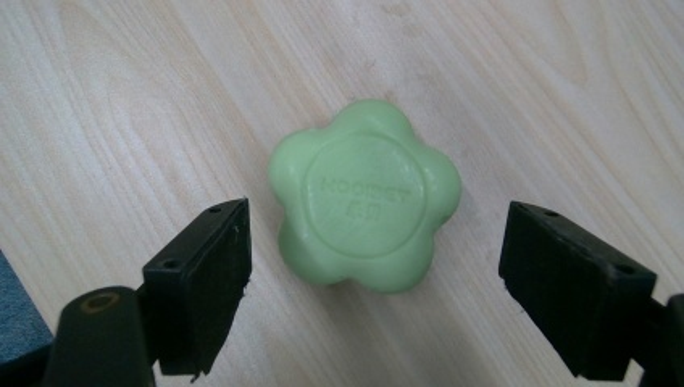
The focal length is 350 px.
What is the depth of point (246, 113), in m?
0.14
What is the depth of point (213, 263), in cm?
7.3
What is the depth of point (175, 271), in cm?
6.2
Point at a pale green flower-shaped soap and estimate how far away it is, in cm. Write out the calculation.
Pixel: (367, 186)
Endpoints: (365, 100), (365, 284)
Span in the image = 284 - 100 = 184 px
Actual span: about 5.9 cm
Depth = focal length * actual span / span in the image = 350 * 5.9 / 184 = 11.2 cm
